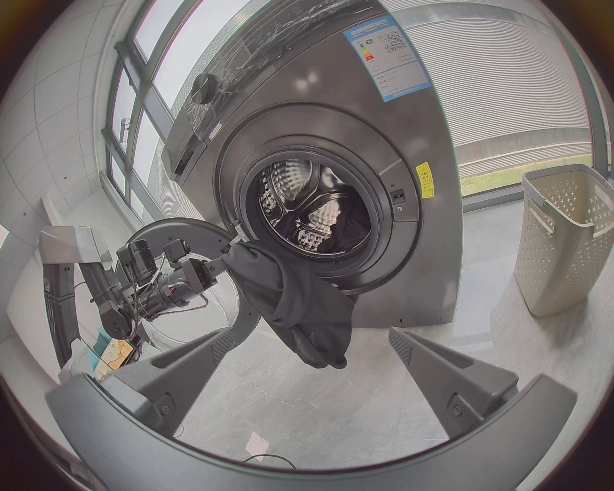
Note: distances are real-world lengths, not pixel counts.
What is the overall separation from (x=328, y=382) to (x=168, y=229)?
67.3cm

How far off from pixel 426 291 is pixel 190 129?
63.7cm

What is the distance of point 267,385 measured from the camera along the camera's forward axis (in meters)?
0.549

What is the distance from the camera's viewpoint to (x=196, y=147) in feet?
0.935

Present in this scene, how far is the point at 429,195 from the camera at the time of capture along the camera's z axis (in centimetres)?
21.4

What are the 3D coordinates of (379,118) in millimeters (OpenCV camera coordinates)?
(94, -166, 174)

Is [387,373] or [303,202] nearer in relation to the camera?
[387,373]

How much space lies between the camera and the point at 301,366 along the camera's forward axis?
1.854 feet

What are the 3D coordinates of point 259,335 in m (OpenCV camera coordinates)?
(-0.259, 0.484, 0.809)

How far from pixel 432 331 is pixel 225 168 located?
0.733 meters

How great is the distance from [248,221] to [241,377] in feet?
2.449

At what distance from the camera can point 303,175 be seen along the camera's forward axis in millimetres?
576

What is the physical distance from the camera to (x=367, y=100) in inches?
6.42

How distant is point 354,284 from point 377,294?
0.066 m

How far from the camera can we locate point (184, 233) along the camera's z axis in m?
0.356

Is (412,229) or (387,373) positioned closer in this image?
(412,229)

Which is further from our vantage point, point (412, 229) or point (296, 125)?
point (412, 229)

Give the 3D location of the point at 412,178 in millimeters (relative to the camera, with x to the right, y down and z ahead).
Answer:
(154, -98, 211)

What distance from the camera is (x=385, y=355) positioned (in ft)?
1.476

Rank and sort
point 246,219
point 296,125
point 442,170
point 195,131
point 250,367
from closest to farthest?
point 442,170, point 296,125, point 195,131, point 246,219, point 250,367

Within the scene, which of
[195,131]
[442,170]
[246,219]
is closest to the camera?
[442,170]

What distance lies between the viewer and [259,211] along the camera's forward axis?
17.49 inches

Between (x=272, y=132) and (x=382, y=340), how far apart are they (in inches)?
25.79
